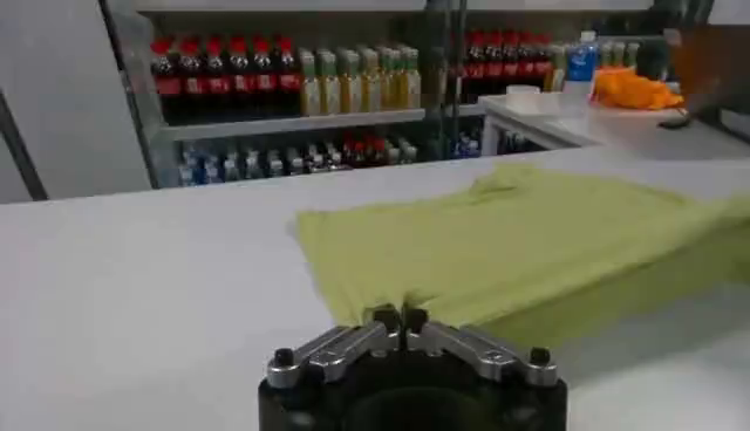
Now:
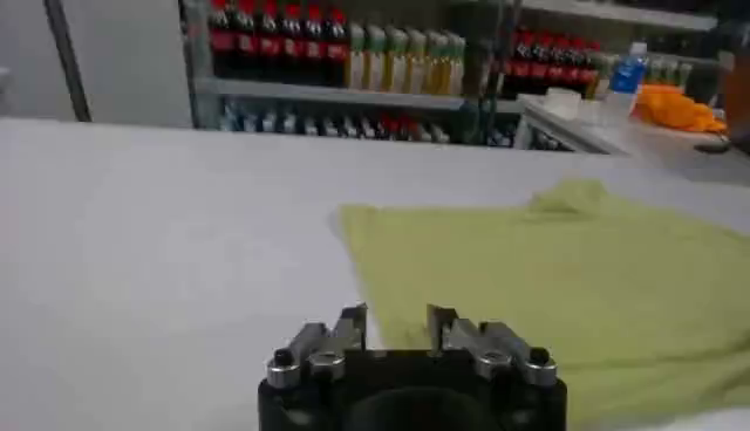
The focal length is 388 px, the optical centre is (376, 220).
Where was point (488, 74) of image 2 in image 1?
[445, 80]
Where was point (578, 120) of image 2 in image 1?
[540, 113]
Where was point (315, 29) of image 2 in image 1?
[264, 61]
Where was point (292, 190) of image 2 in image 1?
[252, 244]
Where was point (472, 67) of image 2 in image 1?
[429, 76]
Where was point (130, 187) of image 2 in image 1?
[68, 272]
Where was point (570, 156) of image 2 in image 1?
[539, 155]
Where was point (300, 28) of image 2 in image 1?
[248, 62]
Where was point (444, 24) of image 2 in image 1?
[394, 37]
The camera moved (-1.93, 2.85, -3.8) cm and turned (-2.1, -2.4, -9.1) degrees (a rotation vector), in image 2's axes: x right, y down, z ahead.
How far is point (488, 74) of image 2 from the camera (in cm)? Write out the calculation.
Same point in image 1: (445, 80)
Lens distortion: small
Corrected for the turn = (445, 80) rotated by (2.1, 2.4, 9.1) degrees = (486, 77)
Shift in y = 77 - 74 = 3 px, too small to triangulate
Depth by eye ≈ 129.7 cm
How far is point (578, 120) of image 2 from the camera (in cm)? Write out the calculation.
Same point in image 1: (540, 113)
Lens distortion: small
Corrected for the turn = (540, 113) rotated by (2.1, 2.4, 9.1) degrees = (578, 125)
Shift in y = 125 - 120 = 5 px, too small to triangulate
Depth by eye ≈ 108.6 cm
